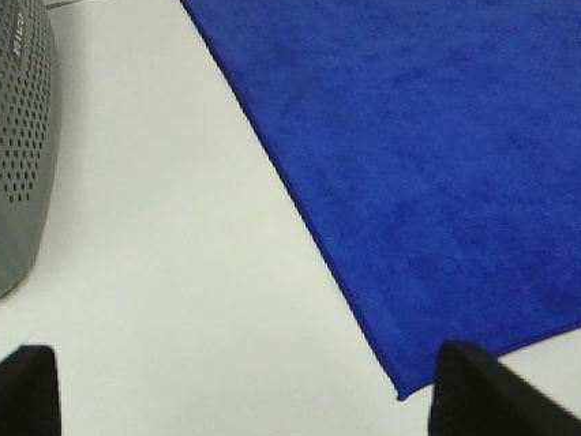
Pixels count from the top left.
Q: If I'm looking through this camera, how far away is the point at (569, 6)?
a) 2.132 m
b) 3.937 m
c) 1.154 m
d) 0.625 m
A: d
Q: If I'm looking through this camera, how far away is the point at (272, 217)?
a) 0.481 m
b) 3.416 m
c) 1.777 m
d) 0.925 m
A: a
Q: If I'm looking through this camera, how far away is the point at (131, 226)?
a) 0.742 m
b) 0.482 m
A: b
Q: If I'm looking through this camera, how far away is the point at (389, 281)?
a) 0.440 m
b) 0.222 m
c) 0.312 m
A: a
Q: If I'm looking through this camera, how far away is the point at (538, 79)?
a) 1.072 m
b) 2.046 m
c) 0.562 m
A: c
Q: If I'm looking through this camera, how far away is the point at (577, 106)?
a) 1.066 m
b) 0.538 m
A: b
